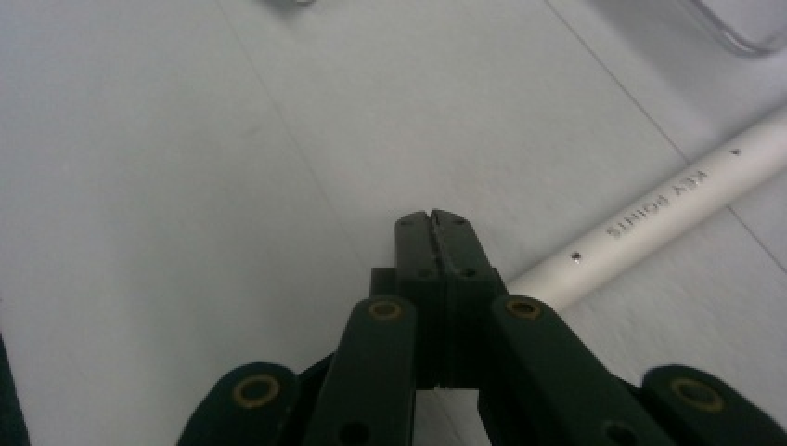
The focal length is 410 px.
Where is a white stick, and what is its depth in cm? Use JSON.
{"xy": [750, 158], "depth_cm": 10.7}
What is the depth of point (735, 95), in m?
0.11
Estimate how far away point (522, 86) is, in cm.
12.2
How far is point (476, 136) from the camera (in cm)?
12.0
